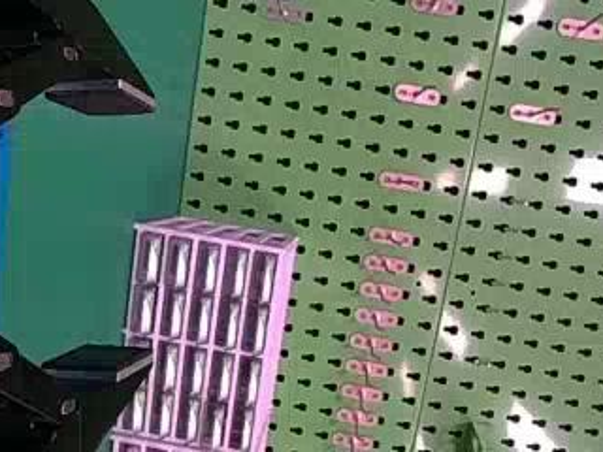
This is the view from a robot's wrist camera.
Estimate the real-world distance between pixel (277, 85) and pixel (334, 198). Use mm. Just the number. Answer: 222
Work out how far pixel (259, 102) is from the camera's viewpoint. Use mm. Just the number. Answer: 722
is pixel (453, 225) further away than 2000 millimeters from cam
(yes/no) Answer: No.
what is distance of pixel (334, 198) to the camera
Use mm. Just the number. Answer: 748
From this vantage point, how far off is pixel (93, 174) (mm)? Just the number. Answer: 496
